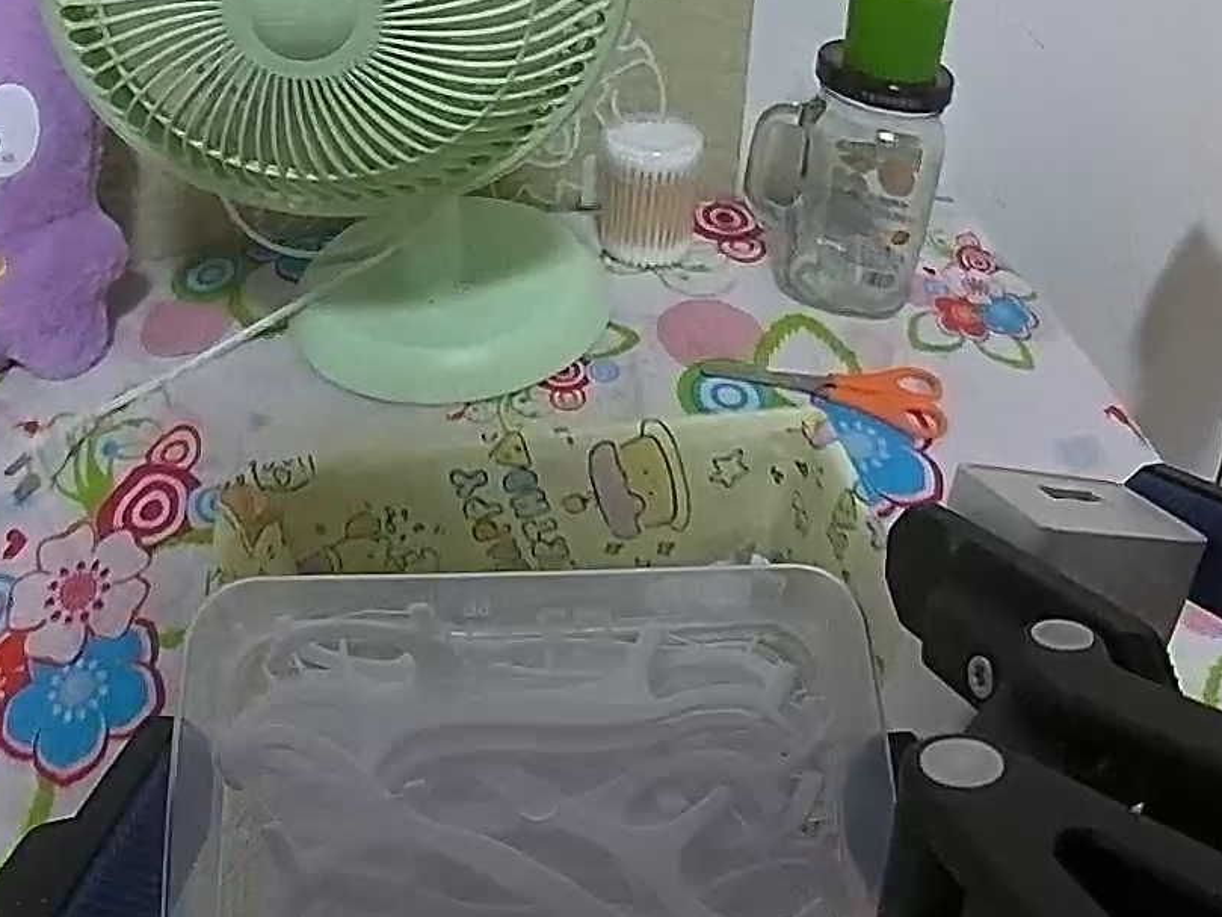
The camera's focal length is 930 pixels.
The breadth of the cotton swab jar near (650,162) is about fifty-six millimetres.
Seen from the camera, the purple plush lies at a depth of four hundred thirty-six millimetres.
